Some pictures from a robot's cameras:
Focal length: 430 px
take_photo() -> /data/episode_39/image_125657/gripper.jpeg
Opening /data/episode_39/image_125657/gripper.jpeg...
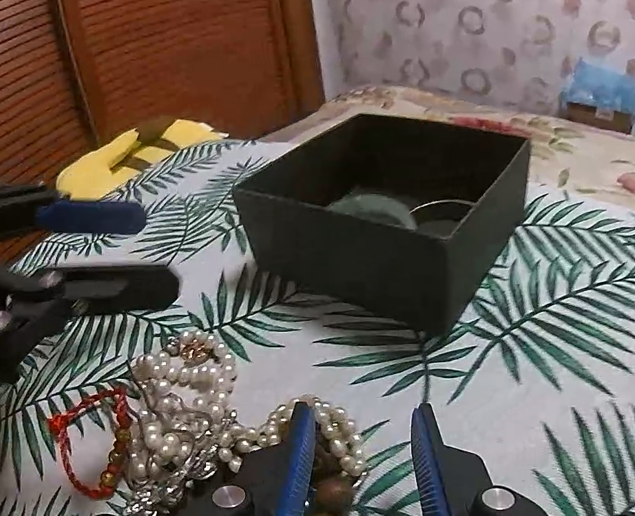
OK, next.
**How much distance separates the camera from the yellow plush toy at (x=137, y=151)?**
The yellow plush toy at (x=137, y=151) sits about 29.1 in away.

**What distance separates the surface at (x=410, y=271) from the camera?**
Roughly 7.0 in.

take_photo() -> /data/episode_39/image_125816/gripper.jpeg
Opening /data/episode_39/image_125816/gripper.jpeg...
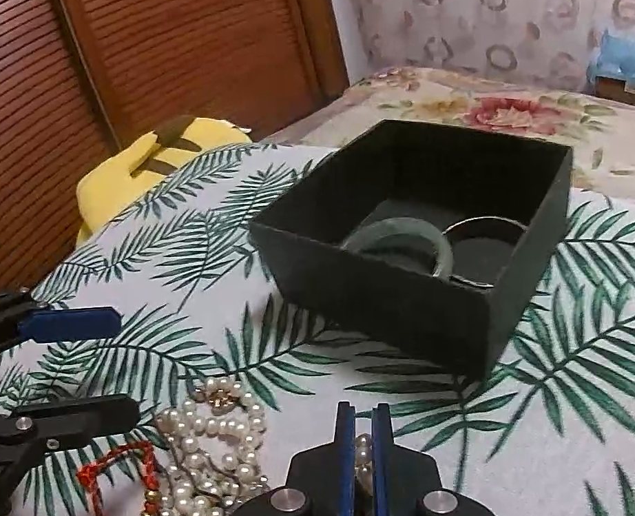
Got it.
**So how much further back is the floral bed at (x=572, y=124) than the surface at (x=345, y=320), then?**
Approximately 28.6 in.

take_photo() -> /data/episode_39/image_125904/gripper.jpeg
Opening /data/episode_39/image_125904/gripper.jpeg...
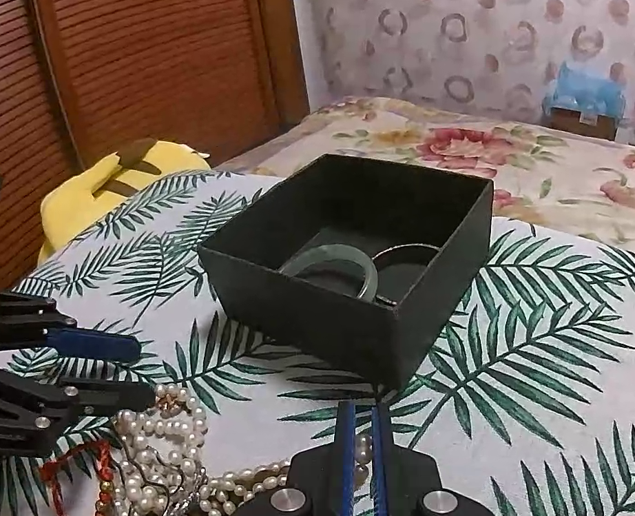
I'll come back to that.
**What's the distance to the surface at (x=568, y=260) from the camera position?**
I'd say 9.7 in.

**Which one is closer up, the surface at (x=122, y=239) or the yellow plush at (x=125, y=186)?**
The closer one is the surface at (x=122, y=239).

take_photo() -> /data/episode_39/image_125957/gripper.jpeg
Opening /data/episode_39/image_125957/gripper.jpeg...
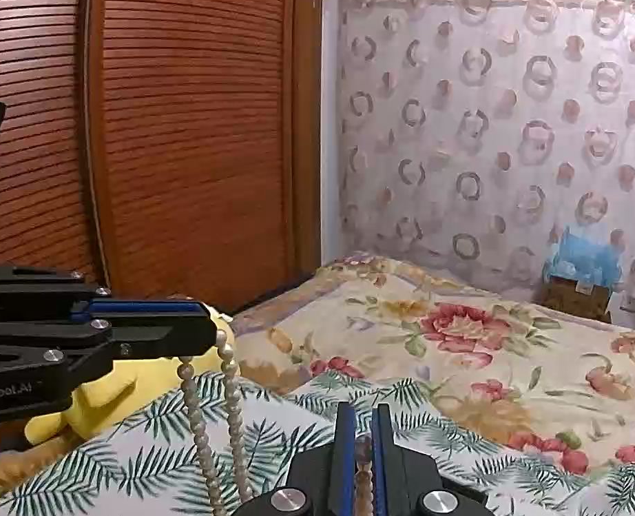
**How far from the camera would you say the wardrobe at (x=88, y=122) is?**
About 32.6 in.

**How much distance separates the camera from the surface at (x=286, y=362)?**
40.3 in, roughly.

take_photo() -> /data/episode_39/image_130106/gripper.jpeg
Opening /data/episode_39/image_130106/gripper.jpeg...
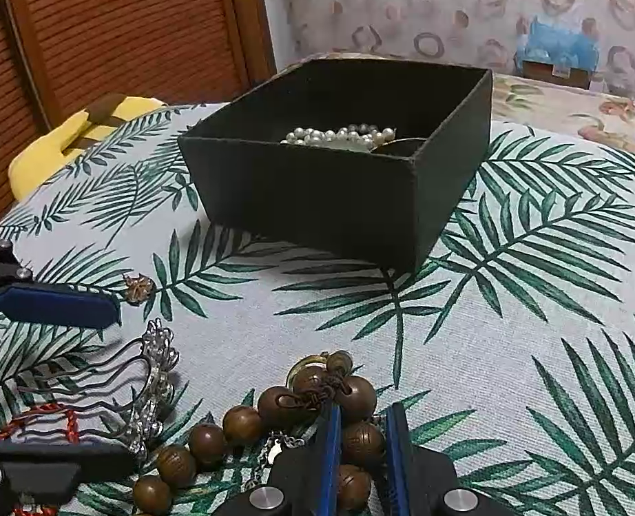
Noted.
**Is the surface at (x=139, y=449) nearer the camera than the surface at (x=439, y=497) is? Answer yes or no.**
No.

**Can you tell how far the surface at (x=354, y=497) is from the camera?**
Roughly 4.3 in from the viewpoint.

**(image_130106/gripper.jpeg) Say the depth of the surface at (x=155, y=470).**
5.1 in from the camera.

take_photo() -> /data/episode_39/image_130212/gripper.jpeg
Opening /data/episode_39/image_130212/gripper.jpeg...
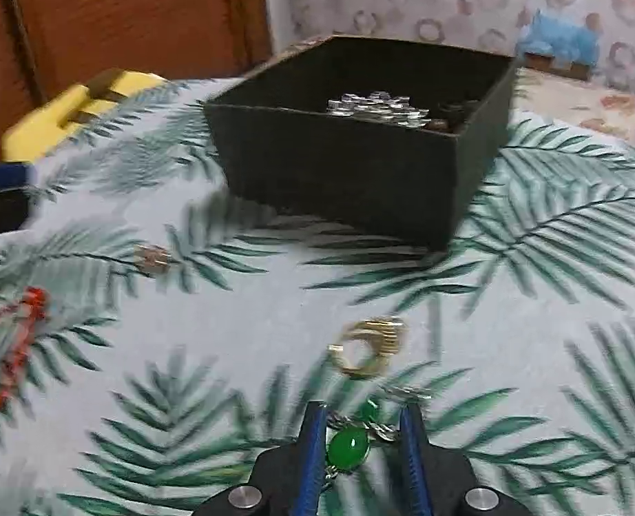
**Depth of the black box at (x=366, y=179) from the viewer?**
6.8 in, roughly.

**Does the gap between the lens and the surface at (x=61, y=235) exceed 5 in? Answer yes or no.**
Yes.

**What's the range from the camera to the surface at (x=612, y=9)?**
Roughly 51.6 in from the viewpoint.

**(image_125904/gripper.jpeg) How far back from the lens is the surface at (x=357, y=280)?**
The camera is 10.4 in from the surface at (x=357, y=280).

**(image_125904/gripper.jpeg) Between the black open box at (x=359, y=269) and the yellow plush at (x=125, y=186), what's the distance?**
I get 24.7 in.

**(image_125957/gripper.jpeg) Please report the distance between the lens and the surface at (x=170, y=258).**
43.5 in, roughly.

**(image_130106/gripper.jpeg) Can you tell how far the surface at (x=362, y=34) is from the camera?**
Depth: 78.9 in.

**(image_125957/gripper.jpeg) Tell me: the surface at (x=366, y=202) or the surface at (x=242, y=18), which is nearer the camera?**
The surface at (x=242, y=18) is closer.

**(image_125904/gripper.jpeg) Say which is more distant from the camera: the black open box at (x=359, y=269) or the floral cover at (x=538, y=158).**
The floral cover sits farther back.

